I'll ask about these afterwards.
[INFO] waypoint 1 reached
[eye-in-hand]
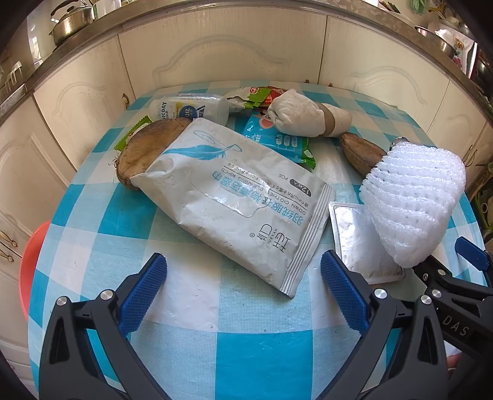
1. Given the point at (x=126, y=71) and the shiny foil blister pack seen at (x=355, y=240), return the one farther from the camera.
point at (x=126, y=71)
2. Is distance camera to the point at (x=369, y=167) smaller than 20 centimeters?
yep
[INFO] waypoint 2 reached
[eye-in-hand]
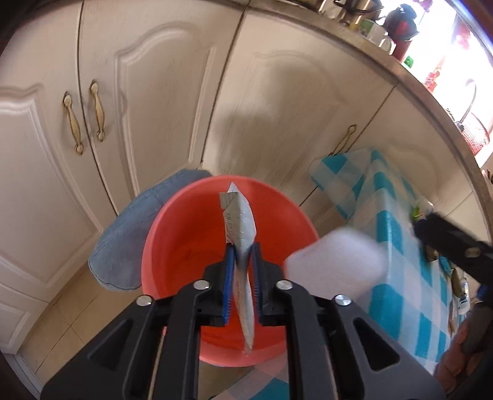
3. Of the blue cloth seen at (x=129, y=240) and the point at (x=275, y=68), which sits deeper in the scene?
point at (x=275, y=68)
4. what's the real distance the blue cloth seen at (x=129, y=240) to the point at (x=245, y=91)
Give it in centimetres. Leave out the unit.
48.3
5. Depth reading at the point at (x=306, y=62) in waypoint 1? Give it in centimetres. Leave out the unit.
27.5
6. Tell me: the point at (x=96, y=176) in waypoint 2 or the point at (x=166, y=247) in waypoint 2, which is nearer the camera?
point at (x=166, y=247) in waypoint 2
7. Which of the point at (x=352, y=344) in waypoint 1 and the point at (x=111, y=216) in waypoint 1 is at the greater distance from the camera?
point at (x=111, y=216) in waypoint 1
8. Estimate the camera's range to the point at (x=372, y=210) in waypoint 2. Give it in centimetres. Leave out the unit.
22.7
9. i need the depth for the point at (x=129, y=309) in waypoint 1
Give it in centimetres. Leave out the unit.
6.2
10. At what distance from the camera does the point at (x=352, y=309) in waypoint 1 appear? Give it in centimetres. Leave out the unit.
6.5
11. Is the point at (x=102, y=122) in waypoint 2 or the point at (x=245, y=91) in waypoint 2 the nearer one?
point at (x=102, y=122) in waypoint 2
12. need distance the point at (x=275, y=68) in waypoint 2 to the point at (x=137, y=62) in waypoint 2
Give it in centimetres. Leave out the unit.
33.2
